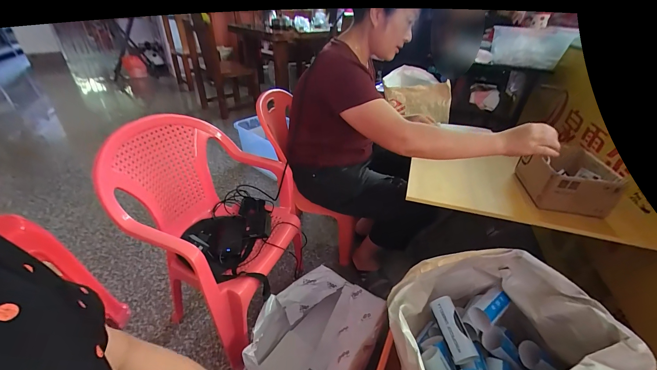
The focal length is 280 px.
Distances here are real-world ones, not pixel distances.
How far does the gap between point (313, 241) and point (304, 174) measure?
58.2 centimetres

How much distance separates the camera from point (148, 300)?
1099 millimetres

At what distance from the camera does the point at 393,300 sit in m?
0.611

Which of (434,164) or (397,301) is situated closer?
(397,301)

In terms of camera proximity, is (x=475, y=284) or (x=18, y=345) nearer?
(x=18, y=345)

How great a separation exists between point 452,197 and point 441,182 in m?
0.049

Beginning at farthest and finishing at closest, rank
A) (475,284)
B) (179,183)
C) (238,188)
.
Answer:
(238,188) > (179,183) > (475,284)

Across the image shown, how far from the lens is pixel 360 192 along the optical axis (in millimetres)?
993

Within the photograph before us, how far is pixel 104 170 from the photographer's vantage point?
679mm

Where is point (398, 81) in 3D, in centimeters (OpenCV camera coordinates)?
(41.2, -60.6, 165.1)

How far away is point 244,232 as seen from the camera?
91.3 cm

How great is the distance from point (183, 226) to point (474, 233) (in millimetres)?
961

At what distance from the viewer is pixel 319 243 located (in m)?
1.505

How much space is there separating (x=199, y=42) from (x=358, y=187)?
2.105 m

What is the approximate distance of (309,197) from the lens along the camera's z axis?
3.491 ft

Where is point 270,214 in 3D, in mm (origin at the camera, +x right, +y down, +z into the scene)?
(-214, 109, 1048)

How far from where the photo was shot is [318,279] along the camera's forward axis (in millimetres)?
953

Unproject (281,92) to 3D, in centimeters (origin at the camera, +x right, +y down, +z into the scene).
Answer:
(-19.3, -38.0, 116.0)

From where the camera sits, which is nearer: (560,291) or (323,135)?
(560,291)

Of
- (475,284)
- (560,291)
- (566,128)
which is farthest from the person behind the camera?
(566,128)

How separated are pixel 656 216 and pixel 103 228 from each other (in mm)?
2094

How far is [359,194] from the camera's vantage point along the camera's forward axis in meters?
0.997

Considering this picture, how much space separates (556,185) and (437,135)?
12.18 inches
